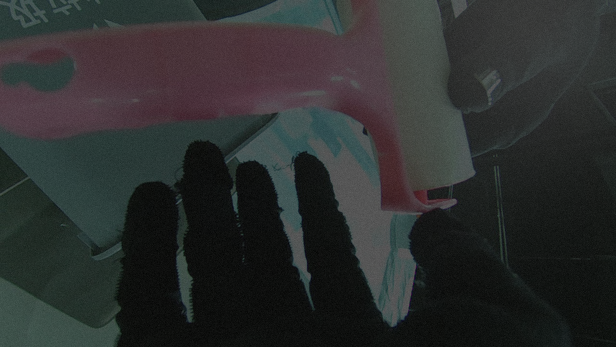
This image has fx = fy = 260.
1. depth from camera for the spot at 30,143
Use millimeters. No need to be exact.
179
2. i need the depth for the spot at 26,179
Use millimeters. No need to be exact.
334
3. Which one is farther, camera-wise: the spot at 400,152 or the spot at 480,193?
spot at 480,193
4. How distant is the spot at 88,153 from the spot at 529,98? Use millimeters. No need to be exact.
290
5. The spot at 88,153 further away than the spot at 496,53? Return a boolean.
True
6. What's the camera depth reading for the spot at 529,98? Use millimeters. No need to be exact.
141
